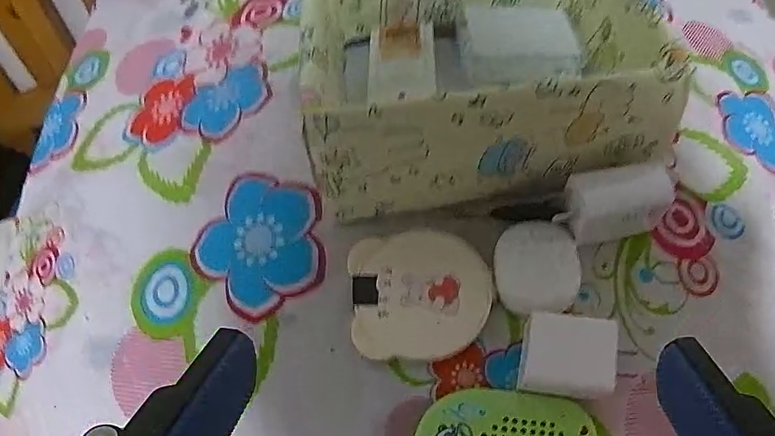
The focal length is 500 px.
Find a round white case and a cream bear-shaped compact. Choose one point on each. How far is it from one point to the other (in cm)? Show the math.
Round white case: at (536, 268), depth ≈ 25.7 cm
Cream bear-shaped compact: at (420, 297), depth ≈ 25.8 cm
Offset in the image plane ≈ 6.2 cm
Depth offset = 25.8 − 25.7 = 0.1 cm
Straight-line distance = √(offset in the image plane² + depth offset²) = √(6.2² + 0.1²) = 6.2 cm
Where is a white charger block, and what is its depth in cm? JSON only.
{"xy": [619, 200], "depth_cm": 25.2}
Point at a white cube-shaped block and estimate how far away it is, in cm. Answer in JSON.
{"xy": [571, 354], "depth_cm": 22.8}
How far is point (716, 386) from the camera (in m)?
0.081
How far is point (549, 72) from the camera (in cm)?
32.2
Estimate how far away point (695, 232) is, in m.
0.292
